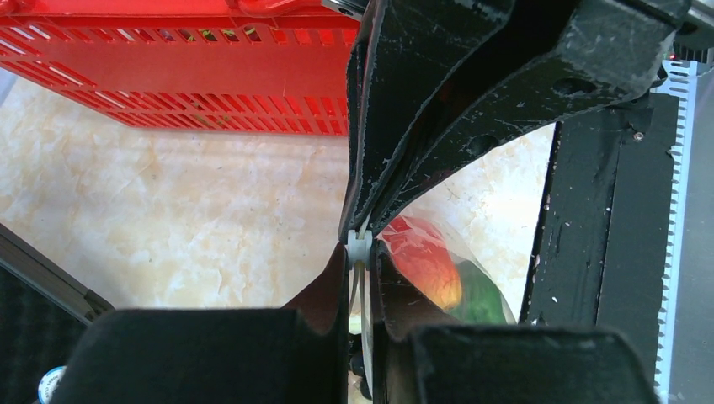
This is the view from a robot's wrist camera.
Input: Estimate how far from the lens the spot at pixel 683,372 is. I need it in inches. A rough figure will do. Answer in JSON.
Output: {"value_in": 13}
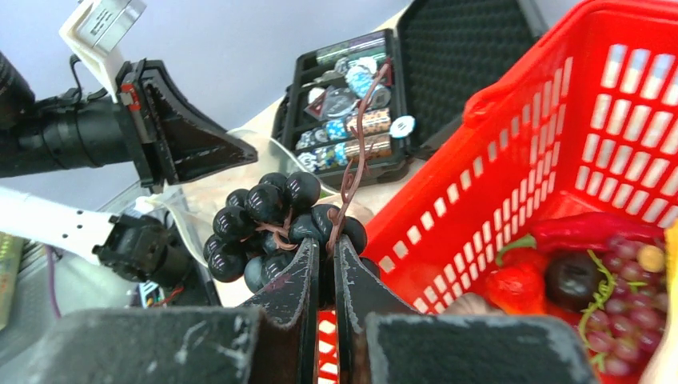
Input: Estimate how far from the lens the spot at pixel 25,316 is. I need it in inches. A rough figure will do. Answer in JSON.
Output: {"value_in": 27}
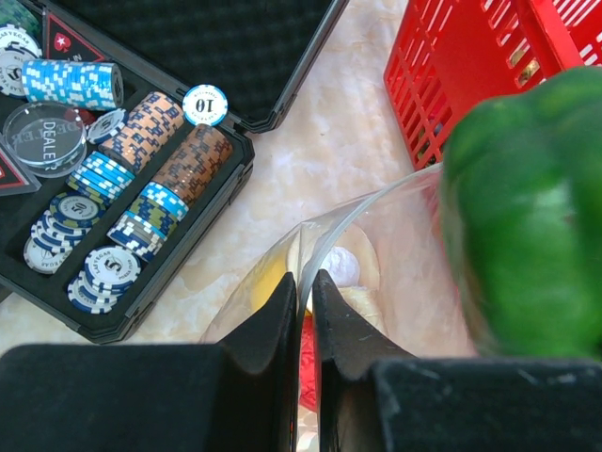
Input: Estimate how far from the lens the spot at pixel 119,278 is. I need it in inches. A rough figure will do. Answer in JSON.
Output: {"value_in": 12}
